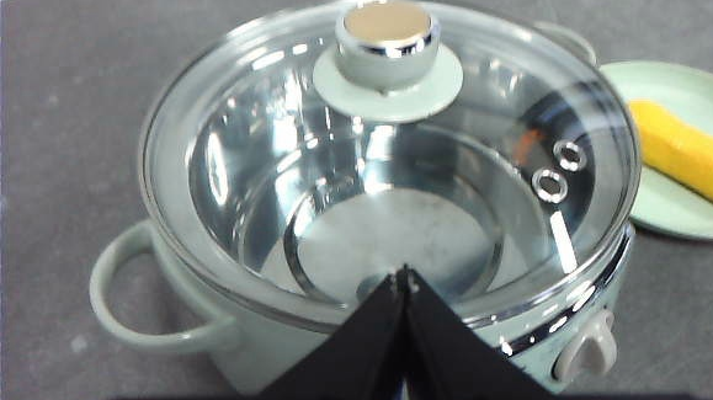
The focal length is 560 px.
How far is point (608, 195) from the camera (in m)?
0.254
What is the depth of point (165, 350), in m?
0.220
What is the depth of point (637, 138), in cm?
27.3
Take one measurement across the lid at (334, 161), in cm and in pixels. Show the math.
Real size ≈ 23.3 cm
Edges: (140, 167), (636, 152)
Size in pixels = sqrt((636 - 140)^2 + (167 - 152)^2) = 496 px
